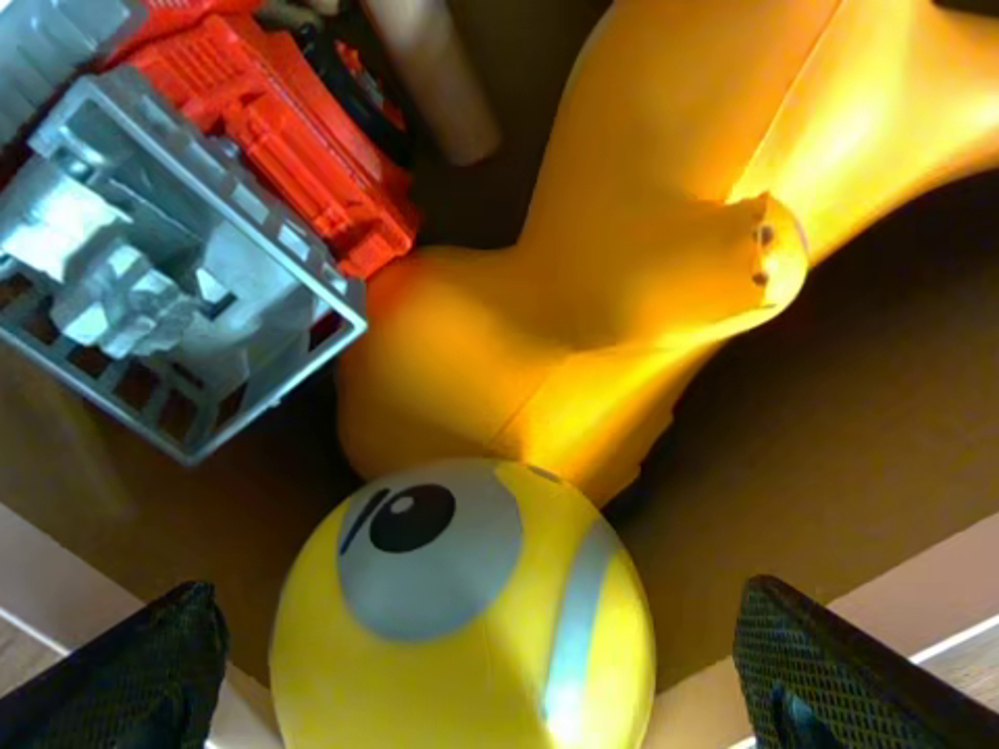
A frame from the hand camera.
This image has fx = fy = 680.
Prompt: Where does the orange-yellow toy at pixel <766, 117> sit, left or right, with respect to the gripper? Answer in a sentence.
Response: To center on the orange-yellow toy at pixel <766, 117>, the arm must translate right.

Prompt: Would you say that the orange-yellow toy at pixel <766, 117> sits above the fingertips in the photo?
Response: Yes.

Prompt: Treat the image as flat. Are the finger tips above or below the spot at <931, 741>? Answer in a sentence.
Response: The finger tips appear above the spot at <931, 741> in the image.

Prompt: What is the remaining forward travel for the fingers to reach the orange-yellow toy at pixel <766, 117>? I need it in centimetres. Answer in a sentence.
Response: The forward offset of the orange-yellow toy at pixel <766, 117> from the gripper's fingertips along the tool axis is 3.1cm.

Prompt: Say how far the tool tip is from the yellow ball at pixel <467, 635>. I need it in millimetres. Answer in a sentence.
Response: The gap from the gripper tips to the yellow ball at pixel <467, 635> is around 8mm.

